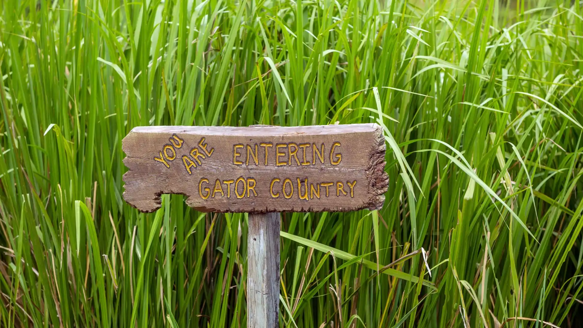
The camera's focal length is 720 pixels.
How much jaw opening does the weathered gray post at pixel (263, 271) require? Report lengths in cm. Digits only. 9.3
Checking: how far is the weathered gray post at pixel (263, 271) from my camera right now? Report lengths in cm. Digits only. 212.7
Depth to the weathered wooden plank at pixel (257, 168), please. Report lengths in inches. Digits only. 78.8
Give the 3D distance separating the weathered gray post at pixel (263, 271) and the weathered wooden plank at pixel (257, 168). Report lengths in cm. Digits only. 32.8
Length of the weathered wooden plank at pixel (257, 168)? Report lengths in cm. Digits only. 71.5
